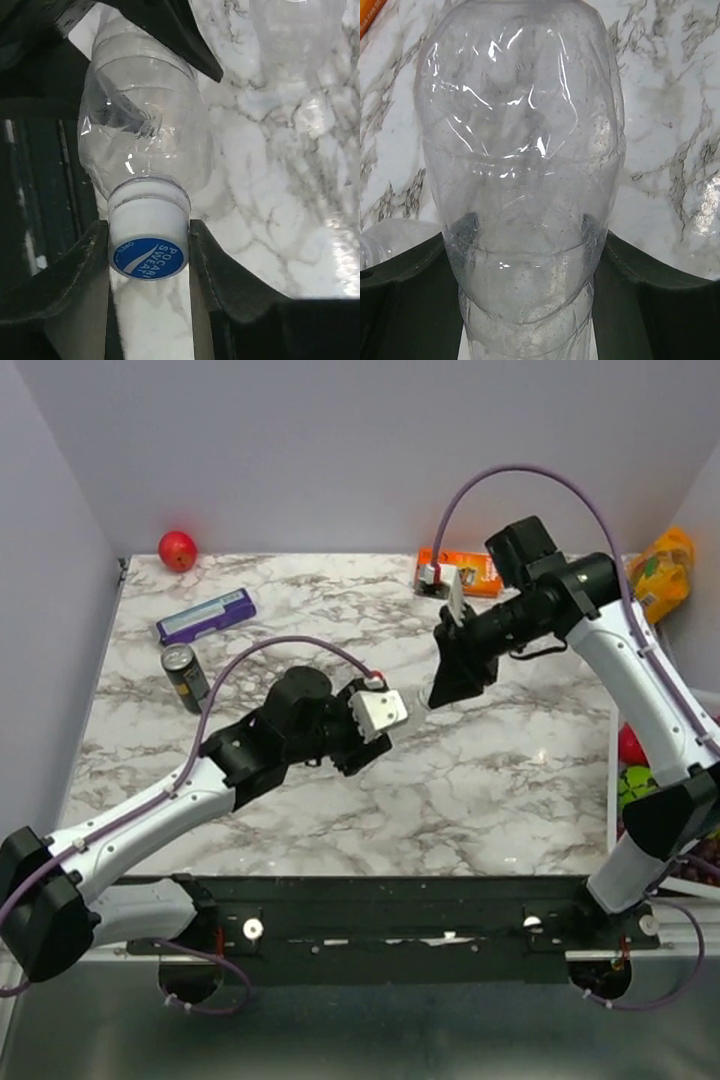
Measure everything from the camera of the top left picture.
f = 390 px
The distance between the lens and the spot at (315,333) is 1.3 inches.
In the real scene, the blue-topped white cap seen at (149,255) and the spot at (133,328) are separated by 14.1 inches, point to point.
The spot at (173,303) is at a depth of 17.4 inches.
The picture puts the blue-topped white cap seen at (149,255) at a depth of 5.2 inches.
